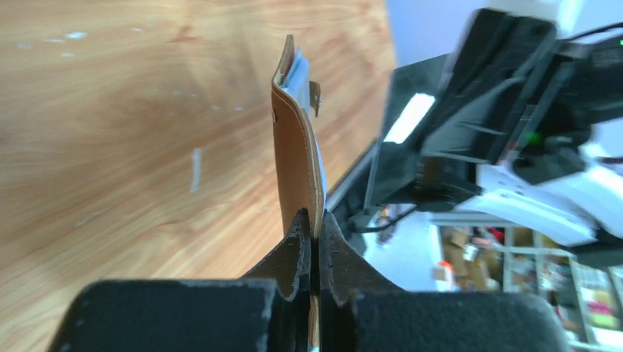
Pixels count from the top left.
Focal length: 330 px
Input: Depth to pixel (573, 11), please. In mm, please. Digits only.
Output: 226
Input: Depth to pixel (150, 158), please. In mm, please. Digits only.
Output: 219
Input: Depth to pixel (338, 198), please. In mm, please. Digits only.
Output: 434
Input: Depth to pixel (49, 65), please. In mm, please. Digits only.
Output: 175
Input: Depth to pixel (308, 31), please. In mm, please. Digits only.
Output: 393
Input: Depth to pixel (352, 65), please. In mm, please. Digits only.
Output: 491
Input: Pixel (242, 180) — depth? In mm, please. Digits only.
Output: 290
